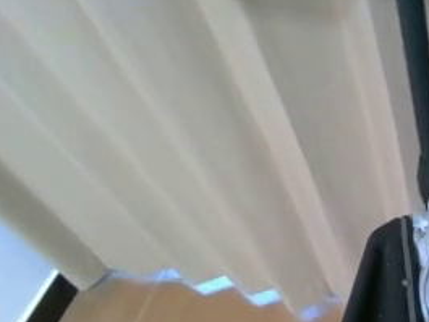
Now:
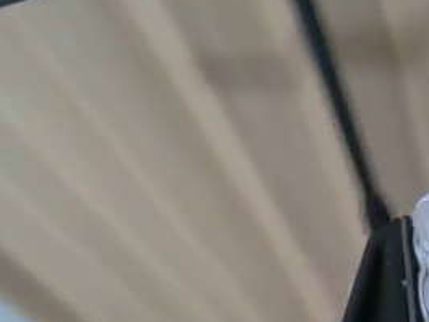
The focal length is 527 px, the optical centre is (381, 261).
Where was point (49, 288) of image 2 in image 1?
[52, 213]
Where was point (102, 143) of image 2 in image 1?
[117, 61]
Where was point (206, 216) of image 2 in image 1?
[224, 151]
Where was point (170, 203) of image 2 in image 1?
[187, 134]
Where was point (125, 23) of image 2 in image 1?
out of view
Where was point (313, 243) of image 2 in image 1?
[337, 191]
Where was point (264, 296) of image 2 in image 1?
[278, 242]
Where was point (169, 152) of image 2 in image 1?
[189, 78]
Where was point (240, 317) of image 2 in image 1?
[250, 261]
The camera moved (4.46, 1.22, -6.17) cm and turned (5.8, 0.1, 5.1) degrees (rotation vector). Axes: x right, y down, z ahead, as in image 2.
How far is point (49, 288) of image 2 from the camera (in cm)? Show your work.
Same point in image 1: (52, 213)
Lens distortion: small
With the camera's turn undone = (52, 213) rotated by (-5.8, -0.1, -5.1) degrees = (51, 296)
Disparity in y = 296 − 288 = 8 px, too small to triangulate
Estimated depth ≈ 143.4 cm
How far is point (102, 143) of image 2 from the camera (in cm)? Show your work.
Same point in image 1: (117, 61)
Lens distortion: small
With the camera's turn undone = (117, 61) rotated by (-5.8, -0.1, -5.1) degrees = (110, 143)
Disparity in x = 110 − 102 = 8 px, too small to triangulate
Estimated depth ≈ 90.4 cm
